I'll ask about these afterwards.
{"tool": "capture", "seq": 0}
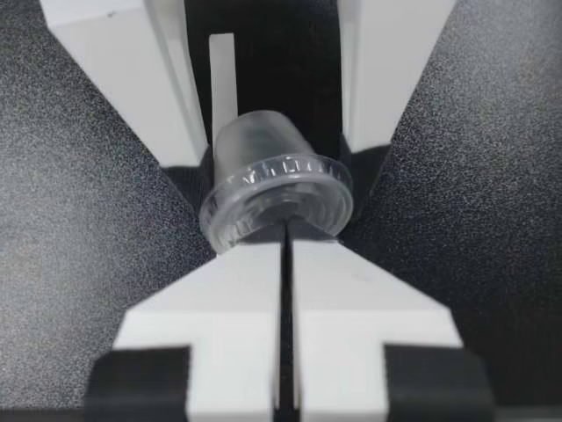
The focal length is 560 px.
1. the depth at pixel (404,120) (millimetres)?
around 191 millimeters
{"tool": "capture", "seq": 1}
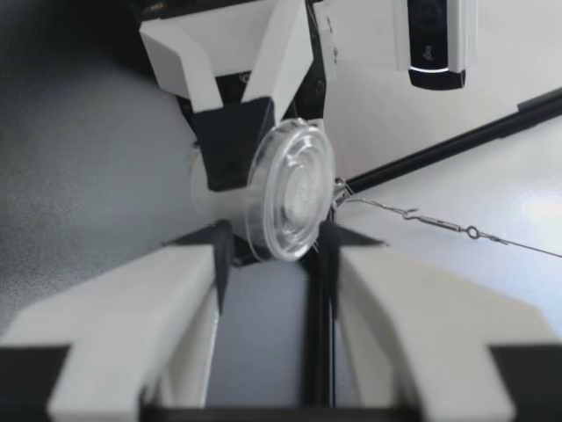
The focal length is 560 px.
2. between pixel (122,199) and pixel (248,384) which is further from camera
pixel (248,384)
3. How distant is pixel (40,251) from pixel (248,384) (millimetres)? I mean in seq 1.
around 229 millimeters
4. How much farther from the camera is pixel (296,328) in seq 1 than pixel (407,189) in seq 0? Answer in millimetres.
426 millimeters
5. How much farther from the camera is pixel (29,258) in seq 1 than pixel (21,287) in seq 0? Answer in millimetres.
141 millimeters
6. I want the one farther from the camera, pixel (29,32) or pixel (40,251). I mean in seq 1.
pixel (29,32)
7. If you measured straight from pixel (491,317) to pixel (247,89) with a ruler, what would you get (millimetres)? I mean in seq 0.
around 110 millimeters
